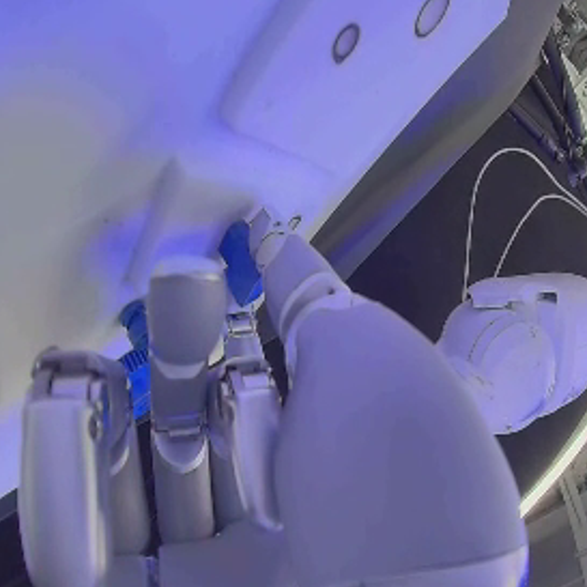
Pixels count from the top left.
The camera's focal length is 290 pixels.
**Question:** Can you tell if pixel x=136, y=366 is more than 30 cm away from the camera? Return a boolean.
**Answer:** false

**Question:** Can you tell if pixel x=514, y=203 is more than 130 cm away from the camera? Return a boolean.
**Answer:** false

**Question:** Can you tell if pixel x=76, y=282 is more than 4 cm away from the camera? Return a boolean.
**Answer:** true

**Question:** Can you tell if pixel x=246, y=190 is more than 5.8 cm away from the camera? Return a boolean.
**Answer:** true

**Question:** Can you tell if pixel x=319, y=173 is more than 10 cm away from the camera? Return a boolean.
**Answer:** true

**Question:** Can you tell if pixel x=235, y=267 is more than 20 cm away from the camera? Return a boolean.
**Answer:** false

